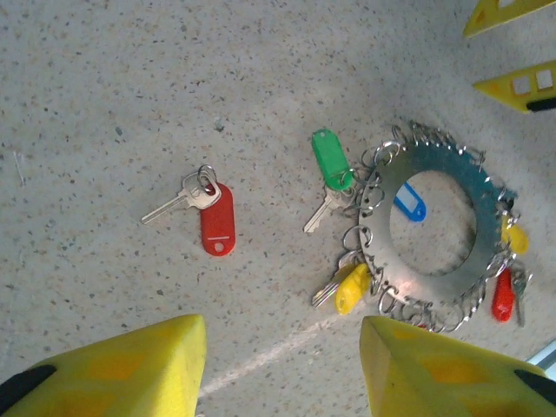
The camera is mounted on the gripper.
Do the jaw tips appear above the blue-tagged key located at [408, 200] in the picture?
No.

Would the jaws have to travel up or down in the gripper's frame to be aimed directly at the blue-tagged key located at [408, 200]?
You'd move down.

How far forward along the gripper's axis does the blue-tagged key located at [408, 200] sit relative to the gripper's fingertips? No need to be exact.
Around 183 millimetres to go.

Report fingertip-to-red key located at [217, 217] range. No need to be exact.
I estimate 141 millimetres.

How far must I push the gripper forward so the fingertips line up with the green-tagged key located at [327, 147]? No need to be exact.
It's 181 millimetres.

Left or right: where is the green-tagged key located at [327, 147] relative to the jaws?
Should be right.

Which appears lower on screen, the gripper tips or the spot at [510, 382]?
The spot at [510, 382] is lower in the image.

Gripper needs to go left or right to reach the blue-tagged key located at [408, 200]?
Right, judging by the image.

